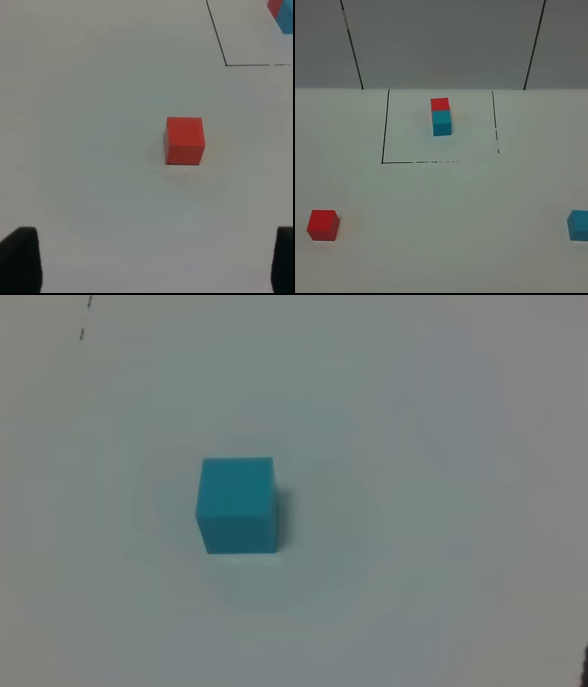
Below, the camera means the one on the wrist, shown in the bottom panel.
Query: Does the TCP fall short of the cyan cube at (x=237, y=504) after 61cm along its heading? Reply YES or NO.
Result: NO.
